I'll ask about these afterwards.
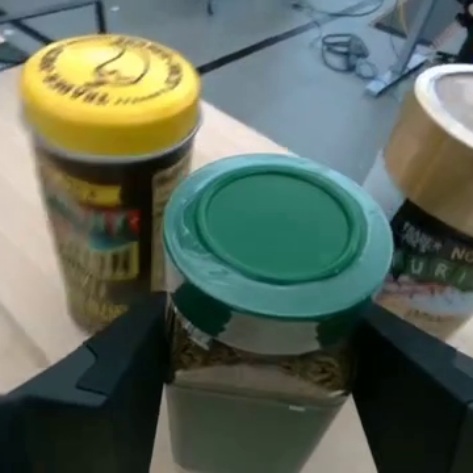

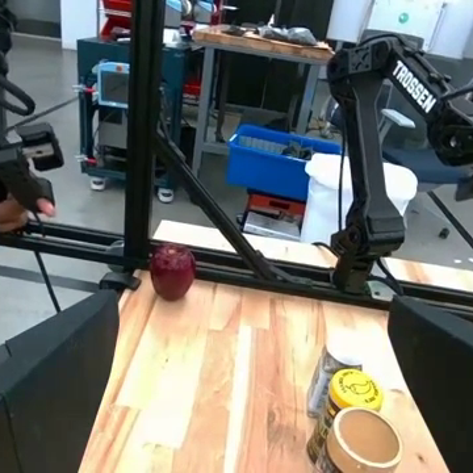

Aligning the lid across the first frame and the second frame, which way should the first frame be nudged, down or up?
down

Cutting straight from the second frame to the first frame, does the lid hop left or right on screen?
left

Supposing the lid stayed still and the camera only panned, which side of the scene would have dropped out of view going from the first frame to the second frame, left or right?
right

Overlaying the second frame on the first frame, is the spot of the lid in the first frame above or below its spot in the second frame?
above

